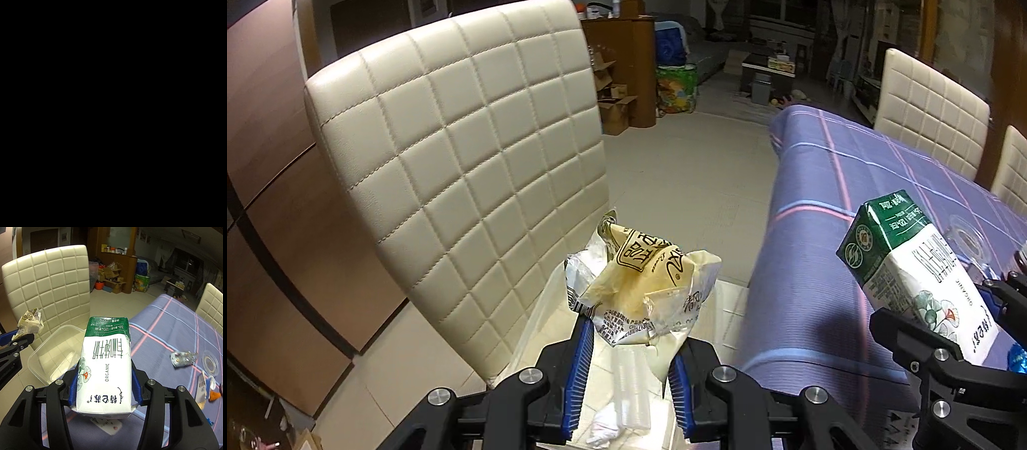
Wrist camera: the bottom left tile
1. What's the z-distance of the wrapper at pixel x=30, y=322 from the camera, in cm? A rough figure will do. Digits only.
12
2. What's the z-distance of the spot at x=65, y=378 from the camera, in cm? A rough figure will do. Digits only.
8
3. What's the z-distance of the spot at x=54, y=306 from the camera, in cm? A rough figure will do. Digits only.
41
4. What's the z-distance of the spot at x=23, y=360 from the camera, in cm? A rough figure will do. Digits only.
86
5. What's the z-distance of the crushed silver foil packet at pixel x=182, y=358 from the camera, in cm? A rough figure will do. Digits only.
18
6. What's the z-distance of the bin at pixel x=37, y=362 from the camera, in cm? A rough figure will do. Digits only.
34
